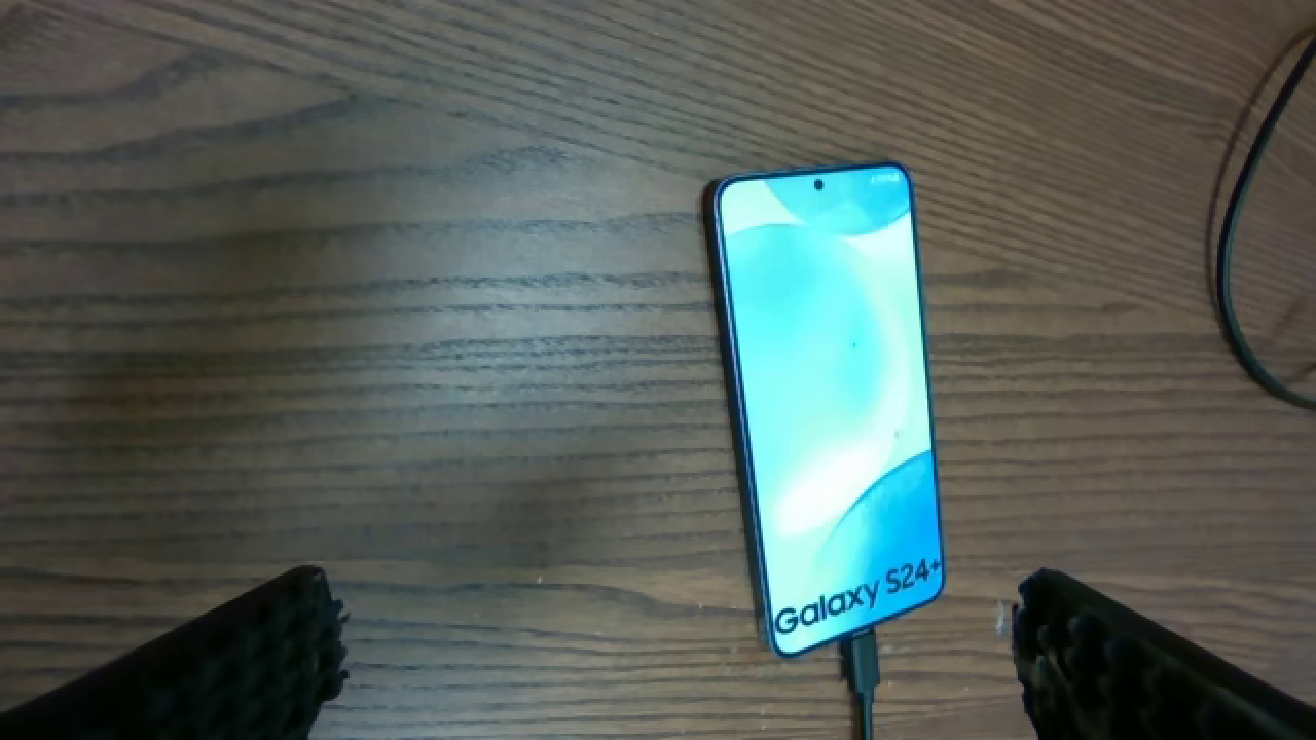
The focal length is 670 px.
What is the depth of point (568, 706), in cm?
20.4
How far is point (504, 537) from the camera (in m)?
0.193
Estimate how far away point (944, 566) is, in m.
0.246
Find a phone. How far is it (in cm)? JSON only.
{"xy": [811, 227], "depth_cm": 21.3}
